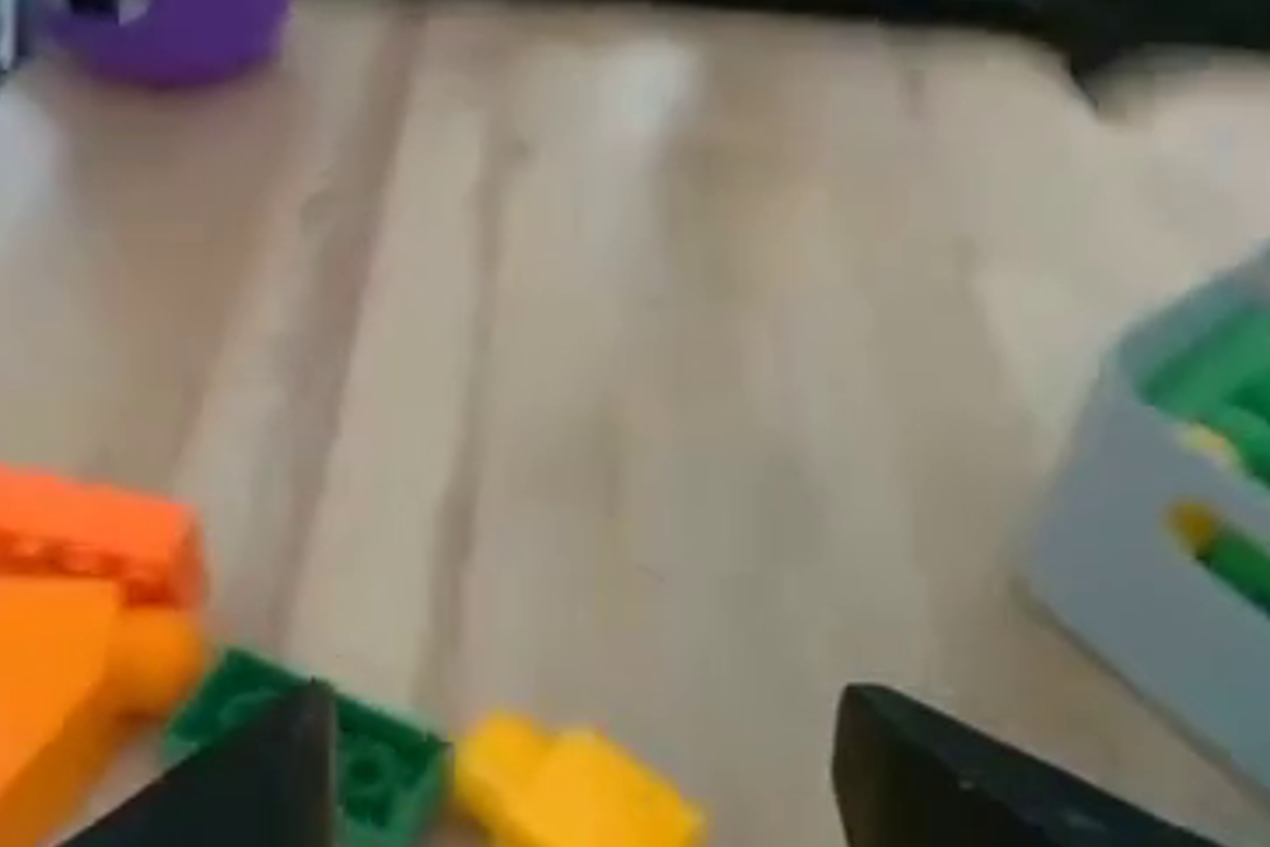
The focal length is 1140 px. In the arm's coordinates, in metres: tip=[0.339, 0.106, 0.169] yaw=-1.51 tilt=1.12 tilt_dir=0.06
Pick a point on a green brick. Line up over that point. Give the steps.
Green brick: pixel (393, 757)
Where the gripper would land: below the picture
Offset right in the picture ≈ -0.034 m
Offset up in the picture ≈ 0.089 m
Picture right, in the arm's axes = (cos(yaw), sin(yaw)) = (cos(-1.51), sin(-1.51)) = (0.061, -0.998)
Picture up, in the arm's axes = (-sin(yaw), cos(yaw)) = (0.998, 0.061)
Move = offset right · picture right + offset up · picture up = -0.034 · (0.061, -0.998) + 0.089 · (0.998, 0.061) = (0.087, 0.039) m
Target = tip + move = (0.339, 0.106) + (0.087, 0.039) = (0.426, 0.145) m
Distance to move = √(0.087² + 0.039²) = 0.095 m
Lined up before the move (within 0.02 m)? 0.095 ≥ 0.02, so no
